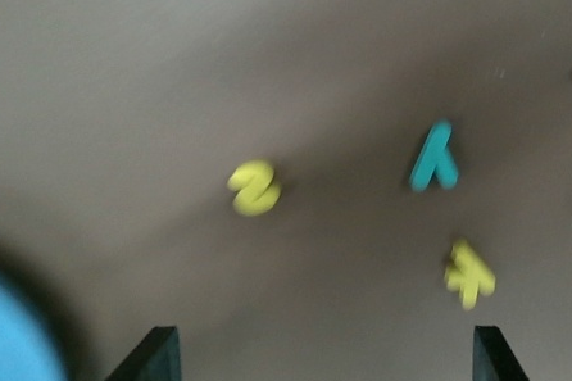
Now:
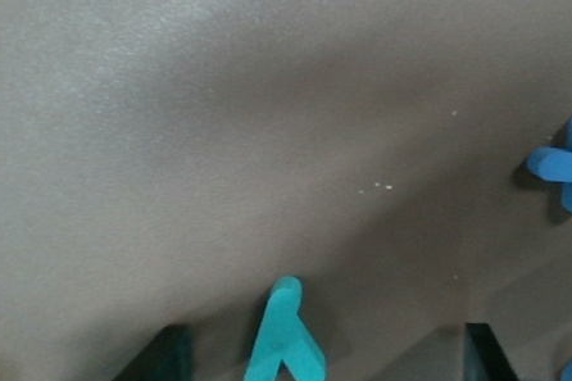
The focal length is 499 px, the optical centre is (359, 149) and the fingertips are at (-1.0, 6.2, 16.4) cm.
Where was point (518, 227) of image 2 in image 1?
[571, 103]
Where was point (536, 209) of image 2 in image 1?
out of view
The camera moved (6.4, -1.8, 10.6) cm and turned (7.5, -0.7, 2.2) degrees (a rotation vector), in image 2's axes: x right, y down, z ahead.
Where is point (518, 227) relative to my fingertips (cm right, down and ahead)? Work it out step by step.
Match in image 1: (571, 103)
Lens distortion: small
Corrected for the turn = (571, 103) rotated by (-7.5, 0.7, -2.2) degrees = (577, 160)
Shift in y = 160 - 227 = -67 px
Pixels from centre = 160 - 149 = 11 px
Depth = (focal length × move down - pixels from centre × move ahead) / shift = (499 × (-1.8) - 11 × 10.6) / (-67) = (-898.2 - 116.6) / (-67) = -1014.8 / (-67) = 15.1 cm
Right of the camera = (x - centre x) × depth / focal length = (518 - 359) × 15.1 / 499 = 4.8 cm
Down from the camera = (y - centre y) × depth / focal length = (227 - 149) × 15.1 / 499 = 2.4 cm
From the fingertips = (right, down, depth) - fingertips = (4.8, 2.4, 15.1) - (-1.0, 6.2, 16.4) = (5.8, -3.8, -1.3) cm
Between the fingers? no
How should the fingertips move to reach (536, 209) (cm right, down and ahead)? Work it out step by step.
Match in image 1: out of view, so can't triangulate
Estimated depth ≈ 14.7 cm
Right of the camera = (x - centre x) × depth / focal length = (536 - 359) × 14.7 / 499 = 5.2 cm
Down from the camera = (y - centre y) × depth / focal length = (209 - 149) × 14.7 / 499 = 1.8 cm
From the fingertips = (right, down, depth) - fingertips = (5.2, 1.8, 14.7) - (-1.0, 6.2, 16.4) = (6.2, -4.4, -1.7) cm
Between the fingers? no
